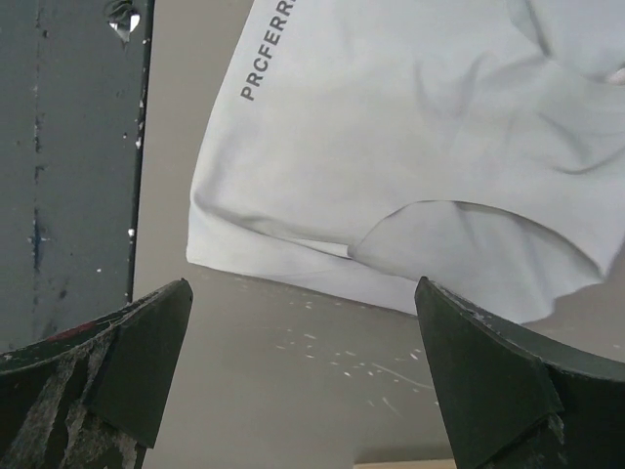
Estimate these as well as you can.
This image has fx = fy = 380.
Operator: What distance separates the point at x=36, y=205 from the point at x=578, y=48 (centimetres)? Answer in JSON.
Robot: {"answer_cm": 31}
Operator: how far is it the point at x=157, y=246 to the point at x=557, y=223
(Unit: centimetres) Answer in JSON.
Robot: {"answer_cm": 23}
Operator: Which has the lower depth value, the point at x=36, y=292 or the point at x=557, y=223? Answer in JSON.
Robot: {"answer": "point at x=557, y=223"}
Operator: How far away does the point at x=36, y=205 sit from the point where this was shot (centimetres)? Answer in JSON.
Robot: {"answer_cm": 23}
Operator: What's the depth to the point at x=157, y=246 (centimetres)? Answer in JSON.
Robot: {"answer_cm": 23}
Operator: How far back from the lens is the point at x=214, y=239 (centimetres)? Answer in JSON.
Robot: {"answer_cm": 23}
